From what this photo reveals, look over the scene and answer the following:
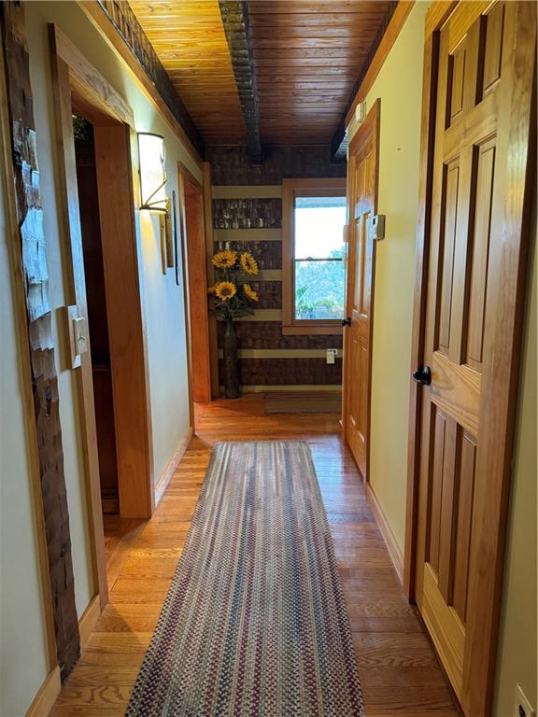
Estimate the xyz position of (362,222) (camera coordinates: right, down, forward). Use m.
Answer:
(0.60, -0.87, 2.74)

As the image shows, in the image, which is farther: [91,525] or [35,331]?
[91,525]

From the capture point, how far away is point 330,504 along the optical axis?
2486 mm

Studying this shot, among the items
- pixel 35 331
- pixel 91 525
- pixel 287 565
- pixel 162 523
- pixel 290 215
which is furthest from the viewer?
pixel 290 215

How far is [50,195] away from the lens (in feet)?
4.48

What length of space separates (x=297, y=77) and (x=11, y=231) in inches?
95.9

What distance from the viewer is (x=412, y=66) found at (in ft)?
5.55

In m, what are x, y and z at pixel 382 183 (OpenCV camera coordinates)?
(0.57, -0.89, 2.18)

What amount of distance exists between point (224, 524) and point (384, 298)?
1448 millimetres

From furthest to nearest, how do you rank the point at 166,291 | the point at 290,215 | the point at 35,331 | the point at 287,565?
the point at 290,215, the point at 166,291, the point at 287,565, the point at 35,331

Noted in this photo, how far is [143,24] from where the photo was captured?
2201 millimetres

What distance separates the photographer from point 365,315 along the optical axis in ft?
8.77

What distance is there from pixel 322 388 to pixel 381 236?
280 centimetres

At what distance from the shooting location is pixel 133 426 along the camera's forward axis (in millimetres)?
2281

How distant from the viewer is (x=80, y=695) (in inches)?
53.9

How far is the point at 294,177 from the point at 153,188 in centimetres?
248

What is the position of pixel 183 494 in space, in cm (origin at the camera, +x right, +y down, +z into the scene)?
(-52, 83, 263)

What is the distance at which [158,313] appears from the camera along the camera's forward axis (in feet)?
8.56

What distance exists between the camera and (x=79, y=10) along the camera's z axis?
154cm

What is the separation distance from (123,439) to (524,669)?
1924 millimetres

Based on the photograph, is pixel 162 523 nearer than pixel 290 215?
Yes

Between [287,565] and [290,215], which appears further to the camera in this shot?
[290,215]

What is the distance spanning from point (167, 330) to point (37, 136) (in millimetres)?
1632
